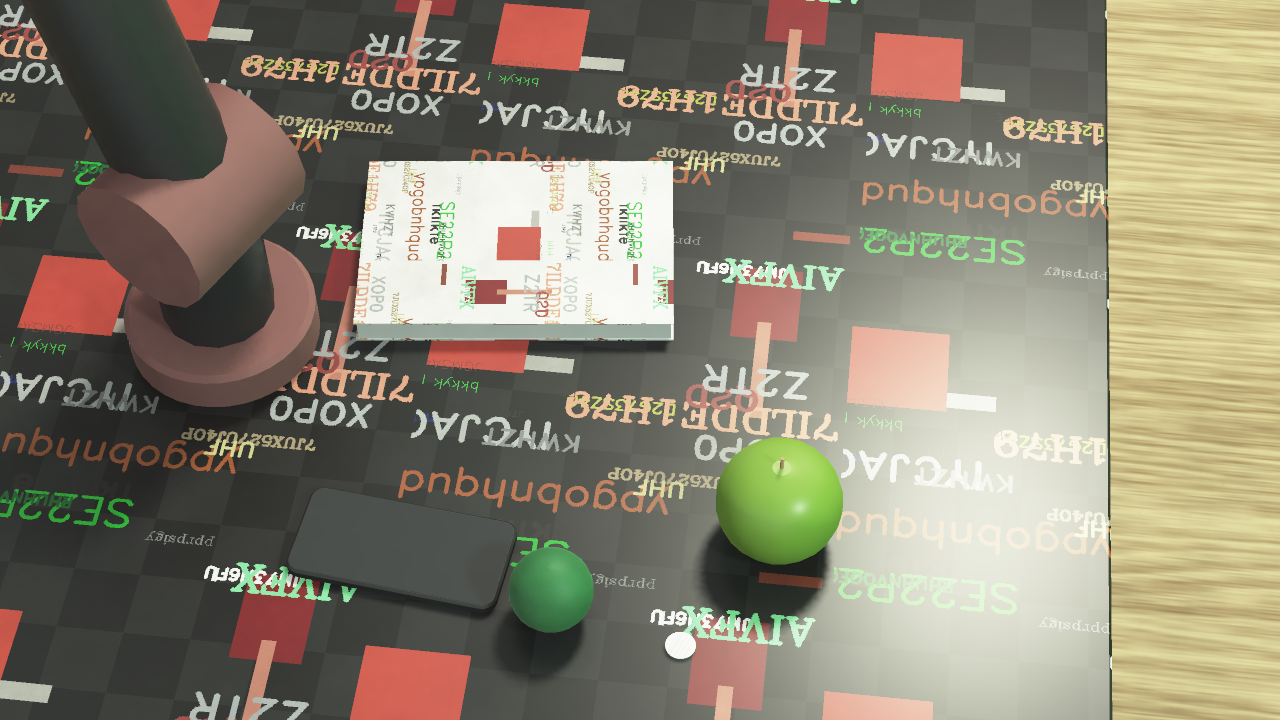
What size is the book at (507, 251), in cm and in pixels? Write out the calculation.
Real size ~ 22.2 cm
Edge pixels: (361, 251), (672, 251)
Apparent size = 672 - 361 = 311 px
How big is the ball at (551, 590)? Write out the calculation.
Real size ~ 5.3 cm
Edge pixels: (532, 551), (570, 627)
Apparent size = sqrt((570 - 532)**2 + (627 - 551)**2) = 85 px
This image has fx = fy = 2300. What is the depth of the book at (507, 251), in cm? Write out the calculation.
Distance from the camera = focal length * real size / apparent size = 2300 * 22.2 / 311 = 164.2 cm
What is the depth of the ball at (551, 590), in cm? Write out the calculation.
Distance from the camera = focal length * real size / apparent size = 2300 * 5.3 / 85 = 143.4 cm
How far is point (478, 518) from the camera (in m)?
1.524
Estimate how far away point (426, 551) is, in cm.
150.8
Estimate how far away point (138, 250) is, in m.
1.483
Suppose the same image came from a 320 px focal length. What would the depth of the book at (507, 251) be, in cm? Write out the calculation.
Distance from the camera = focal length * real size / apparent size = 320 * 22.2 / 311 = 22.8 cm
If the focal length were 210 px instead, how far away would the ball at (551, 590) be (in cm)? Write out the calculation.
Distance from the camera = focal length * real size / apparent size = 210 * 5.3 / 85 = 13.1 cm
